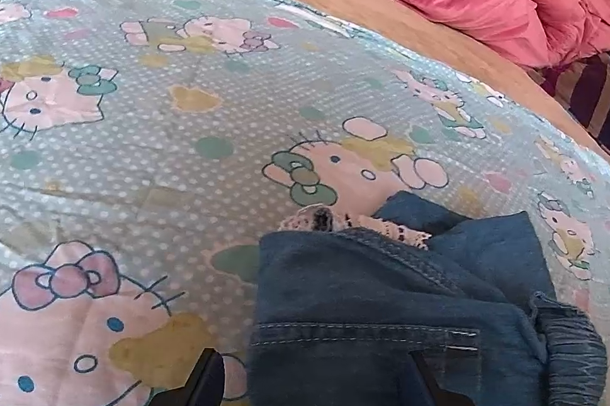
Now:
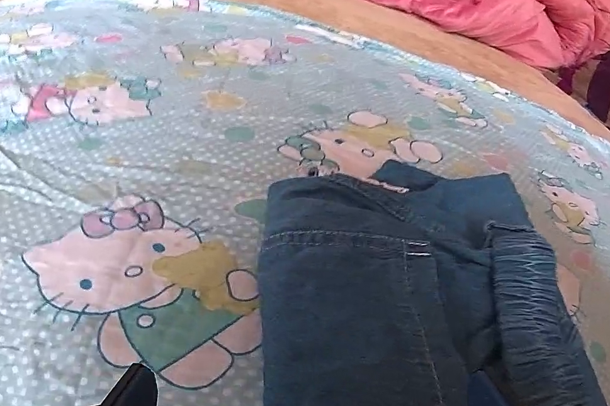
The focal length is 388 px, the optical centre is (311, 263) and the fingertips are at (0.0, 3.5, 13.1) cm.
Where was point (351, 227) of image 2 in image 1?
[380, 317]
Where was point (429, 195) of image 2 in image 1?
[449, 243]
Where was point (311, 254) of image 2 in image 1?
[328, 355]
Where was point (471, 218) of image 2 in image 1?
[499, 276]
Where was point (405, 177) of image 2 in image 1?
[417, 215]
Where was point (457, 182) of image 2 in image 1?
[479, 224]
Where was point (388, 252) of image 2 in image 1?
[426, 347]
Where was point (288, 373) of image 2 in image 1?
out of view
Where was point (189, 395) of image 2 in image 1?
out of view
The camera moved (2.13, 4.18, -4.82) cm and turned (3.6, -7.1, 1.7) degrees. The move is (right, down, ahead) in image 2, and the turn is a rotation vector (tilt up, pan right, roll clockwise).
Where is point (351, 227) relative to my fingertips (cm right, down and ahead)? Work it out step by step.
Same point in image 1: (380, 317)
Lens distortion: small
Without the rotation = (380, 317) rotated by (-3.6, 7.1, -1.7) degrees = (434, 341)
Shift in y = 341 − 227 = 114 px
Pixels from centre = 341 − 263 = 78 px
Depth = (focal length × move down − pixels from centre × move ahead) / shift = (388 × 4.18 − 78 × (-4.82)) / 114 = (1621.84 − (-375.96)) / 114 = 1997.8 / 114 = 17.5 cm
Right of the camera = (x − centre x) × depth / focal length = (351 − 311) × 17.5 / 388 = 1.8 cm
Down from the camera = (y − centre y) × depth / focal length = (227 − 263) × 17.5 / 388 = -1.6 cm
From the fingertips = (right, down, depth) − fingertips = (1.8, -1.6, 17.5) − (0.0, 3.5, 13.1) = (1.8, -5.1, 4.4) cm
If I closed now, would that point be between the fingertips? no
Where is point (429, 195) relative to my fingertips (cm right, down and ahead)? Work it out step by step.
Same point in image 1: (449, 243)
Lens distortion: small
Without the rotation = (449, 243) rotated by (-3.6, 7.1, -1.7) degrees = (505, 262)
Shift in x = 505 − 429 = 76 px
Pixels from centre = 505 − 311 = 194 px
Depth = (focal length × move right − pixels from centre × move ahead) / shift = (388 × 2.13 − 194 × (-4.82)) / 76 = (826.44 − (-935.08)) / 76 = 1761.52 / 76 = 23.2 cm
Right of the camera ≈ 7.3 cm
Down from the camera ≈ -4.3 cm
From the fingertips = (right, down, depth) − fingertips = (7.3, -4.3, 23.2) − (0.0, 3.5, 13.1) = (7.3, -7.8, 10.1) cm
If I closed now, would that point be between the fingertips? no
